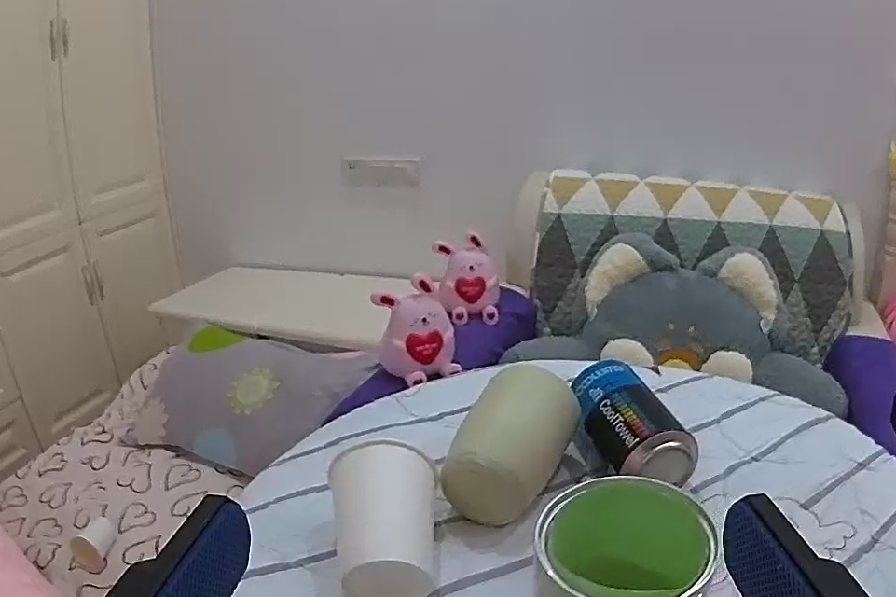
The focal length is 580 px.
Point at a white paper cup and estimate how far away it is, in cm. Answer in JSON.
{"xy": [379, 479], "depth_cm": 32.9}
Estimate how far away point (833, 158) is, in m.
1.041
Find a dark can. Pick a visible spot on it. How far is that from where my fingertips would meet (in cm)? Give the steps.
Where the fingertips would meet: at (480, 482), depth ≈ 13.1 cm
Dark can: at (632, 429), depth ≈ 38.1 cm
Ahead = object depth - fingertip depth = 38.1 - 13.1 = 25.0 cm
Right of the fingertips ≈ 10.3 cm
Down from the fingertips ≈ 3.2 cm
Straight-line distance = √(ahead² + right² + down²) = √(25.0² + 10.3² + 3.2²) = 27.2 cm
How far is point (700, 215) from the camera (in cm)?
108.5
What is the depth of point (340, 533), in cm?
31.1
